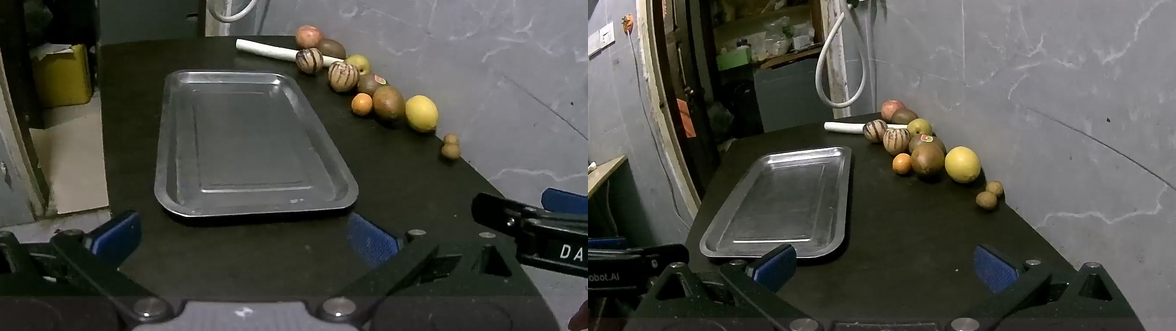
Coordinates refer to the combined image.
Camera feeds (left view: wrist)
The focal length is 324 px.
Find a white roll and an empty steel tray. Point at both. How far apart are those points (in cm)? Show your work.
White roll: pixel (268, 48), depth ~ 62.7 cm
Empty steel tray: pixel (255, 142), depth ~ 40.0 cm
Offset across the image ~ 18.3 cm
Depth offset = 62.7 - 40.0 = 22.7 cm
Distance = sqrt(offset across the image**2 + depth offset**2) = sqrt(18.3**2 + 22.7**2) = 29.2 cm
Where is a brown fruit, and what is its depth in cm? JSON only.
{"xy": [389, 105], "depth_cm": 45.1}
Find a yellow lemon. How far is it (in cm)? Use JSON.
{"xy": [421, 114], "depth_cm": 44.0}
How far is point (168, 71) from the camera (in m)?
0.543
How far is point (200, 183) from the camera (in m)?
0.330
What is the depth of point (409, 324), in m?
0.048
